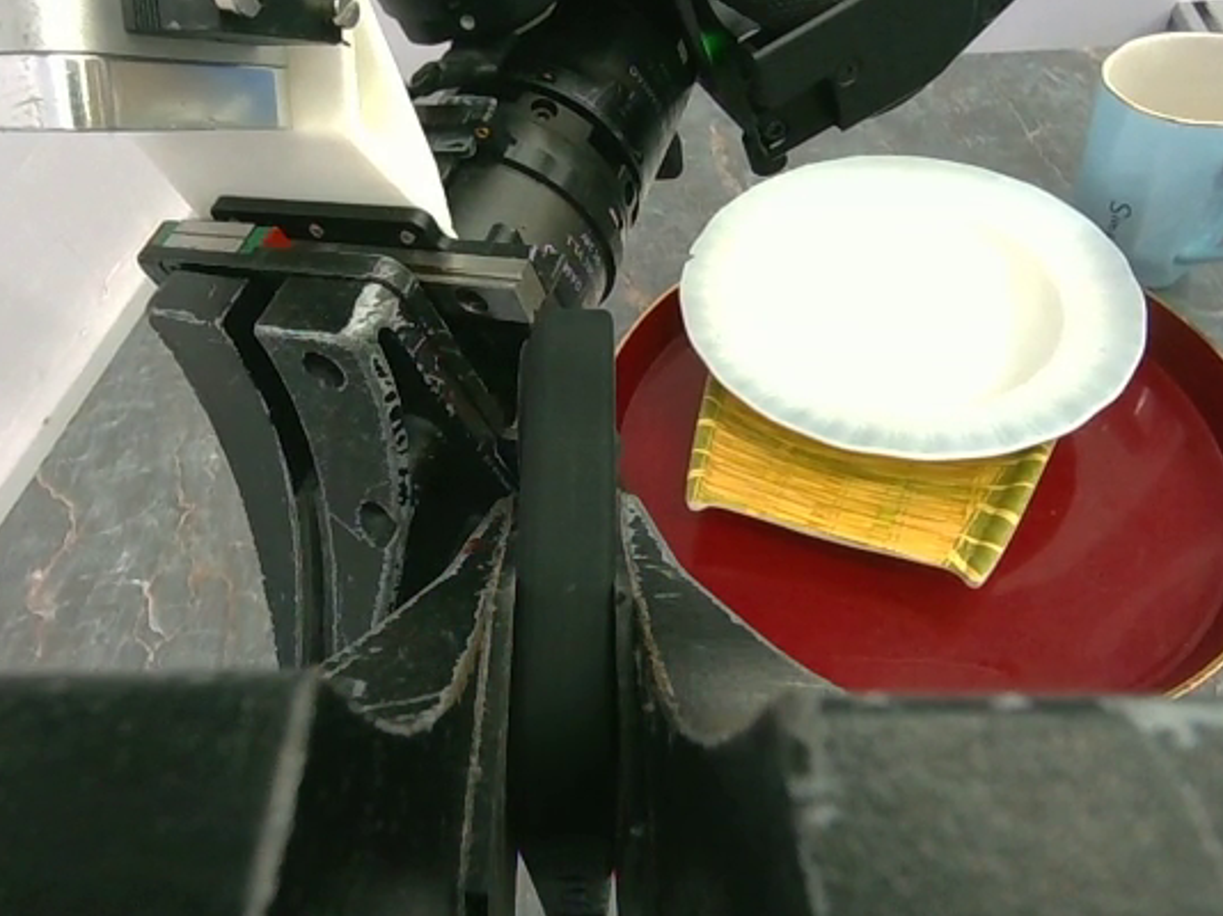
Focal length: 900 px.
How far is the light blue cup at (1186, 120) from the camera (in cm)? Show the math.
True span ≈ 11.5 cm
Edges: (1186, 35), (1186, 271)
Span in the image = 271 − 35 = 236 px
Distance = focal length × true span / span in the image = 900 × 11.5 / 236 = 43.9 cm
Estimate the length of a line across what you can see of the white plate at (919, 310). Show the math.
True span ≈ 20.4 cm
Edges: (683, 309), (1143, 309)
Span in the image = 1143 − 683 = 460 px
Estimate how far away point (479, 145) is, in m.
0.190
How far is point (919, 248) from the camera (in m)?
0.466
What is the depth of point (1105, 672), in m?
0.346
